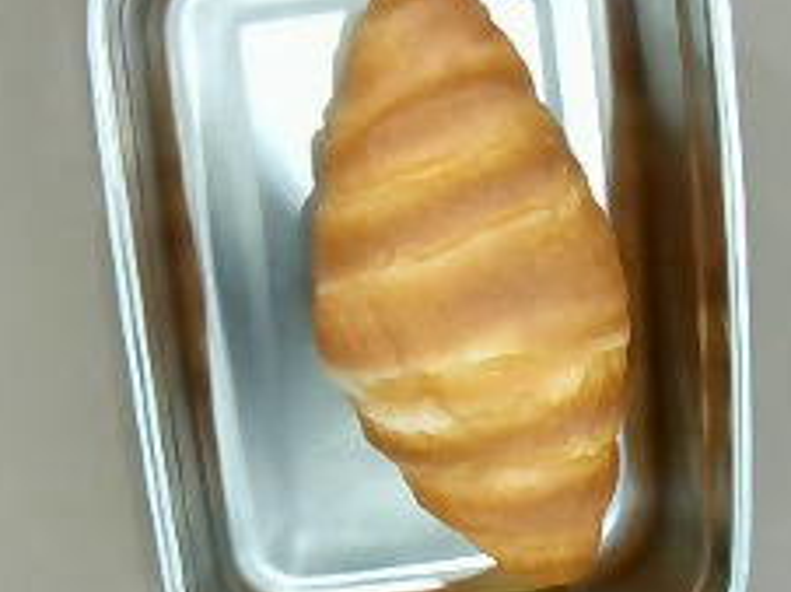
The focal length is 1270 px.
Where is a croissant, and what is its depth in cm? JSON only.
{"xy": [470, 313], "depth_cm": 25.8}
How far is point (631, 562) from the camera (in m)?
0.310
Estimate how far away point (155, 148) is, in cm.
27.5
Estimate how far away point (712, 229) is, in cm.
25.3
